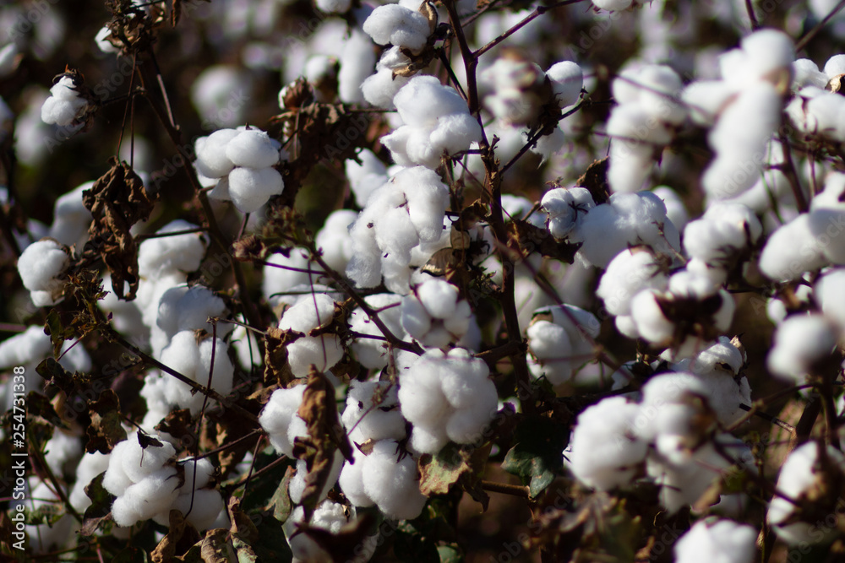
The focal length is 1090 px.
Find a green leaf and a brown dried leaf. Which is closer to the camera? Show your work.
Green leaf: at (536, 452), depth ≈ 69.4 cm
Brown dried leaf: at (117, 221), depth ≈ 80.7 cm
Depths: 69.4 < 80.7
Closer to the camera: green leaf
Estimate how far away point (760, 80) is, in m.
0.530
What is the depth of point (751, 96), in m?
0.524
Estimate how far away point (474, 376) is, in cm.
63.8
